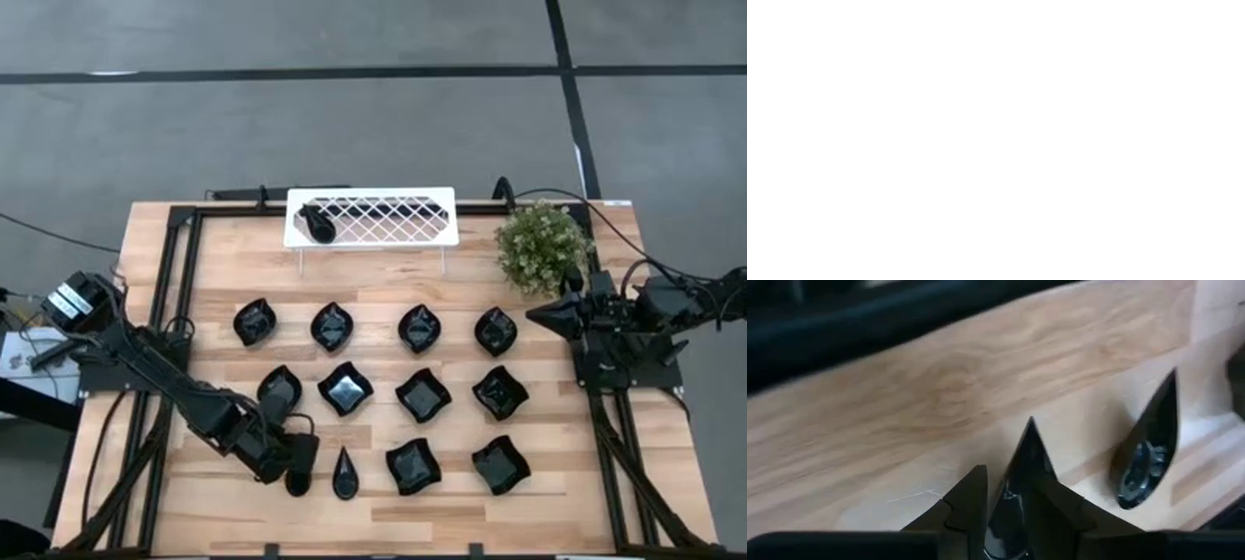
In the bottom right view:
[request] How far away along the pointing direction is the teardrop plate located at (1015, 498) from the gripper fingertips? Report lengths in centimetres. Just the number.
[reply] 1.6
